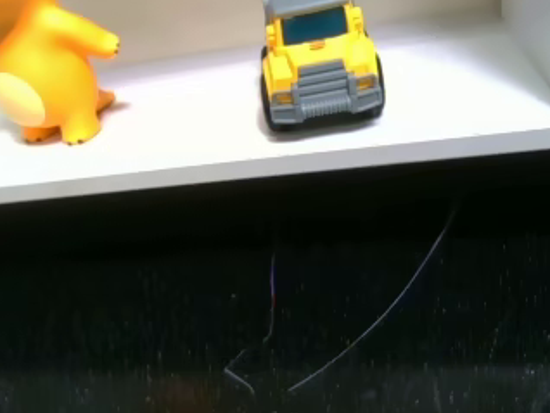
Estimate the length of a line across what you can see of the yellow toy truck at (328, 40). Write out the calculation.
True size ≈ 5.3 cm
Opposite edges: (263, 50), (368, 35)
Size in the image = √((368 − 263)² + (50 − 35)²) = 106 px
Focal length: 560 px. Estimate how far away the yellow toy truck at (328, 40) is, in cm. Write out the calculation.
Distance from the camera = focal length × true size ÷ size in the image = 560 × 5.3 ÷ 106 = 28.0 cm
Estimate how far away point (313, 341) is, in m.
0.305
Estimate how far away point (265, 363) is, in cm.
30.0
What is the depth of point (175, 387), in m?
0.299
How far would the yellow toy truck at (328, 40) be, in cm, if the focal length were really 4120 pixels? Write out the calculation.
Distance from the camera = focal length × true size ÷ size in the image = 4120 × 5.3 ÷ 106 = 206.0 cm
